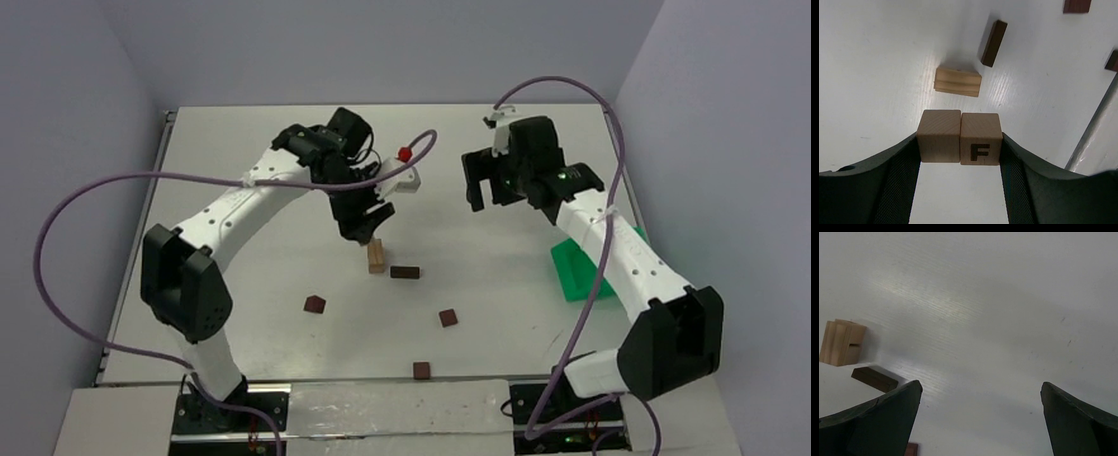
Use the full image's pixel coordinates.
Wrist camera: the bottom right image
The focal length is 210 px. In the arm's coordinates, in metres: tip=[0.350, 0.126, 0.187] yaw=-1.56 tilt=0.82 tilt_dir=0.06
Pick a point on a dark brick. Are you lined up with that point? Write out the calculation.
Dark brick: pixel (874, 379)
Spot straight below the gripper: (992, 365)
Offset right in the picture ~ -0.172 m
Offset up in the picture ~ -0.019 m
Picture right, in the arm's axes = (cos(yaw), sin(yaw)) = (cos(-1.56), sin(-1.56)) = (0.011, -1.000)
Picture up, in the arm's axes = (-sin(yaw), cos(yaw)) = (1.000, 0.011)
Move = offset right * picture right + offset up * picture up = -0.172 * (0.011, -1.000) + (-0.019) * (1.000, 0.011) = (-0.021, 0.172) m
New position = tip + move = (0.350, 0.126) + (-0.021, 0.172) = (0.329, 0.298) m
Length of the move = sqrt((-0.021)**2 + 0.172**2) = 0.173 m
Lined up (within 0.02 m)? 0.173 >= 0.02, so no
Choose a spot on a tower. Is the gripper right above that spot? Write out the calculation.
Tower: pixel (842, 342)
Spot straight below the gripper: (992, 365)
Offset right in the picture ~ -0.207 m
Offset up in the picture ~ 0.035 m
Picture right, in the arm's axes = (cos(yaw), sin(yaw)) = (cos(-1.56), sin(-1.56)) = (0.011, -1.000)
Picture up, in the arm's axes = (-sin(yaw), cos(yaw)) = (1.000, 0.011)
Move = offset right * picture right + offset up * picture up = -0.207 * (0.011, -1.000) + 0.035 * (1.000, 0.011) = (0.033, 0.207) m
New position = tip + move = (0.350, 0.126) + (0.033, 0.207) = (0.383, 0.333) m
Length of the move = sqrt(0.033**2 + 0.207**2) = 0.210 m
Lined up (within 0.02 m)? 0.210 >= 0.02, so no
